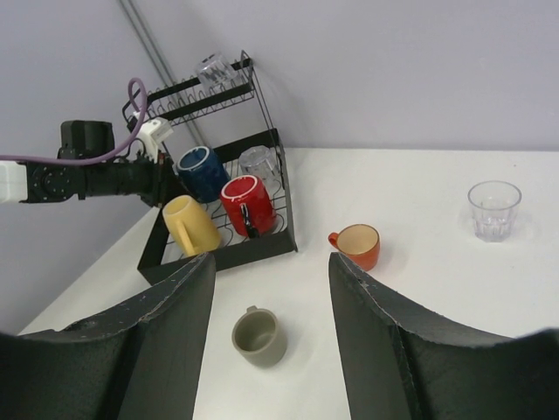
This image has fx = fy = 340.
[request] What's the z-distance of point <318, 241> from the camera? (in centimetres) Answer in JSON.
[reply] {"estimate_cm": 61.4}
[request] Could you estimate how far point <364, 212> is from the camera? (in centimetres) Answer in JSON.
[reply] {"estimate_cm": 63.2}
[request] Measure the straight-line distance from point <274, 230> to point <487, 53>. (in centimetres) Answer in JSON.
[reply] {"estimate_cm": 46.8}
[request] Between point <487, 53> and point <17, 191>, which is nearer the lens? Answer in JSON.
[reply] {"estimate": "point <17, 191>"}
